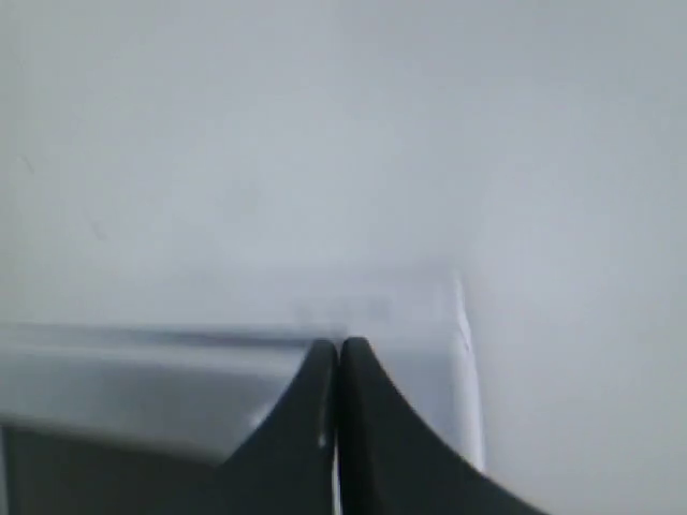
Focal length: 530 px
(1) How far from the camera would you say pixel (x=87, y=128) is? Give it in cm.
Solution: 70.6 centimetres.
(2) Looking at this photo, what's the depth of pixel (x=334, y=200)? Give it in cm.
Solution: 61.2 centimetres.
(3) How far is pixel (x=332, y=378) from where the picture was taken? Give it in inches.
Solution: 3.9 inches.
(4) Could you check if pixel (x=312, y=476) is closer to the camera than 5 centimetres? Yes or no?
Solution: No.
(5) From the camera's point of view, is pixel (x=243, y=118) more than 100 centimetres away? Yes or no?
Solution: No.
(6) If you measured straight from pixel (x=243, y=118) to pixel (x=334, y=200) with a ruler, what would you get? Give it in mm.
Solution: 151 millimetres.
